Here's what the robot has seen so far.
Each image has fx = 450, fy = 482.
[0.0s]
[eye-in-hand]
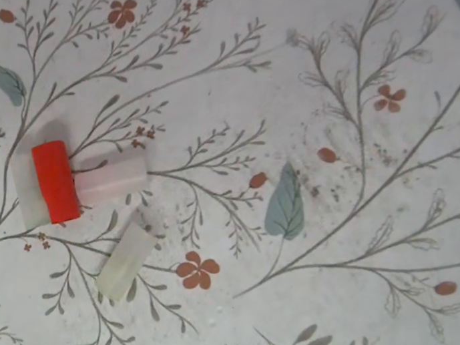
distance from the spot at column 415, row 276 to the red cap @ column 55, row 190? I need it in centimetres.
16.4 cm
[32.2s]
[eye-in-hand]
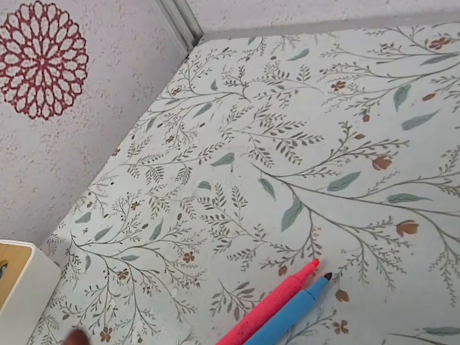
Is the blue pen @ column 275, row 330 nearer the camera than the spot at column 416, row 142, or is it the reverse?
The blue pen @ column 275, row 330
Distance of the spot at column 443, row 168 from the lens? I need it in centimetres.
46.2 cm
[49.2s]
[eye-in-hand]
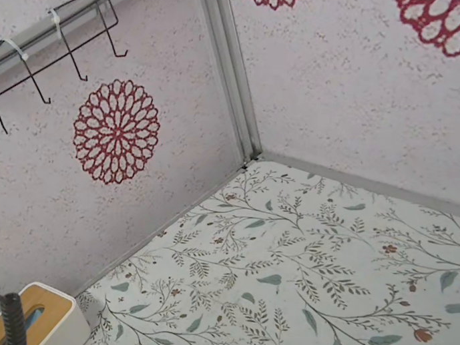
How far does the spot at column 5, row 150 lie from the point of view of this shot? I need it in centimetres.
63.4 cm
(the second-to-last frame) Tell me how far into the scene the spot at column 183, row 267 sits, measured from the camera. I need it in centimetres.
50.5 cm
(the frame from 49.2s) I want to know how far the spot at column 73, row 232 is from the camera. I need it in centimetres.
74.9 cm
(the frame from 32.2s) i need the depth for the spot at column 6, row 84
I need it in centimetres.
64.1 cm
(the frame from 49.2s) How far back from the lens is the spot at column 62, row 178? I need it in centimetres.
71.1 cm
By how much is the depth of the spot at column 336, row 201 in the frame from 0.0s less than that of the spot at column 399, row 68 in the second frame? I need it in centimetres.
33.3 cm
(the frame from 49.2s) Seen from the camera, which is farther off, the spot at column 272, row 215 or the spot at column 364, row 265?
The spot at column 272, row 215
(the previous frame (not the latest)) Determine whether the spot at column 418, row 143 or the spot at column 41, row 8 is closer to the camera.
The spot at column 418, row 143
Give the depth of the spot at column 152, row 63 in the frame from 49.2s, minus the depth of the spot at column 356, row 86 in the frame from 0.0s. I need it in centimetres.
54.7 cm
